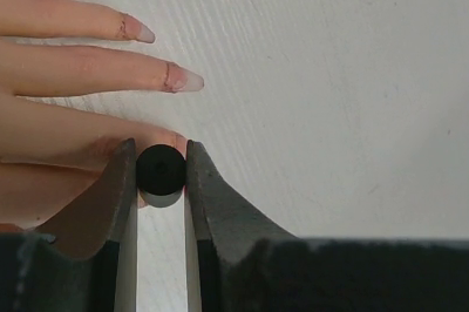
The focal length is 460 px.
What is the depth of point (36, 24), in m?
0.135
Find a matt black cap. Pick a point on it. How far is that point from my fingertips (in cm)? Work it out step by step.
Where the fingertips would meet: at (164, 152), depth ≈ 14.9 cm
Matt black cap: at (161, 177), depth ≈ 13.7 cm
Ahead = object depth - fingertip depth = 13.7 - 14.9 = -1.2 cm
Right of the fingertips ≈ -0.1 cm
Down from the fingertips ≈ 0.6 cm
Straight-line distance = sqrt(ahead^2 + right^2 + down^2) = sqrt((-1.2)^2 + (-0.1)^2 + 0.6^2) = 1.3 cm
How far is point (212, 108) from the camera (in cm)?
20.1
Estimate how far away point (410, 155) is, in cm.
28.1
